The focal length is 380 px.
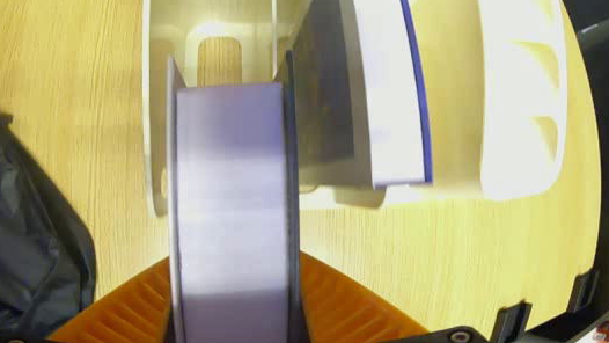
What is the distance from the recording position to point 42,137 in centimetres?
32.3

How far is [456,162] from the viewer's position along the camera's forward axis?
290mm

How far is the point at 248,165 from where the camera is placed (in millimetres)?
116

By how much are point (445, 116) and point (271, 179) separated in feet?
0.773

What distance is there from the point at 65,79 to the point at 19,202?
16.1 centimetres

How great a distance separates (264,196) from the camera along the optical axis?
11.6 centimetres

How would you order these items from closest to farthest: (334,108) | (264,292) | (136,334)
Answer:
(136,334)
(264,292)
(334,108)

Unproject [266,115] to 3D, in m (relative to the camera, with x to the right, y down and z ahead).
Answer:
(-0.012, -0.020, 0.118)

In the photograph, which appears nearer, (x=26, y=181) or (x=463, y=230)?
(x=26, y=181)

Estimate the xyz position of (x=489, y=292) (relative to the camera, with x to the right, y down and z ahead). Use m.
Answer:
(0.243, 0.184, 0.414)

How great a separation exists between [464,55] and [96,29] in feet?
1.227

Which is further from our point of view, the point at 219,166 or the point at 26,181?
the point at 26,181

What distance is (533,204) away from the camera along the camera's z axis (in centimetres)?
42.4

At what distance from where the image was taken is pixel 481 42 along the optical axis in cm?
25.7

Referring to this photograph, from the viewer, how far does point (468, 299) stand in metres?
0.408

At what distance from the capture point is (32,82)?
317 millimetres

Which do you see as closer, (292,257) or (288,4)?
(292,257)

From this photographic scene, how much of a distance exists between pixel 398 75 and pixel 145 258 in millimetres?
313

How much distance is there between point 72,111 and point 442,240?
43.5 centimetres

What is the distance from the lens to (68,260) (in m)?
0.305

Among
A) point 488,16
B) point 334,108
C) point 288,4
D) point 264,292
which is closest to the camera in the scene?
point 264,292

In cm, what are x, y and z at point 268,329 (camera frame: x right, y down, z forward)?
(-0.9, 5.9, 11.1)

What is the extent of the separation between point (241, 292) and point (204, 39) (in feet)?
1.061
